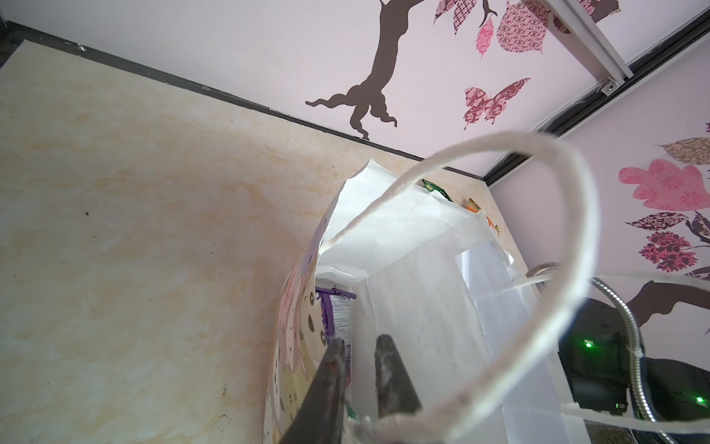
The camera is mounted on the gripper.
How far does the hand need to go straight ahead to be even with the bag @ column 403, row 231?
Options: 11 inches | 3 inches | 6 inches | 21 inches
=> 6 inches
Estimate how far the bag @ column 403, row 231 sits to the left or right of the gripper tips.
Options: right 2 inches | left 2 inches
=> right 2 inches
